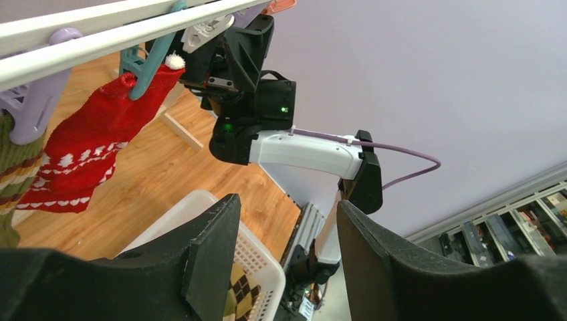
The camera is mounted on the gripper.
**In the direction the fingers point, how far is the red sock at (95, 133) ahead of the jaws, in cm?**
6.7 cm

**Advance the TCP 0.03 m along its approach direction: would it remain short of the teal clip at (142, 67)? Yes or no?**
yes

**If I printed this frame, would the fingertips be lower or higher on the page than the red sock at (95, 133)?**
lower

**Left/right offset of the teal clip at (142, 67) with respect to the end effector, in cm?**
9.5 cm left

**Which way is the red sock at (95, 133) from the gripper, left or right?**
left

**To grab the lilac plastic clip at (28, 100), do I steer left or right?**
left

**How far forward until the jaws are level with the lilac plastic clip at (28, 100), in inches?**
1.0 in

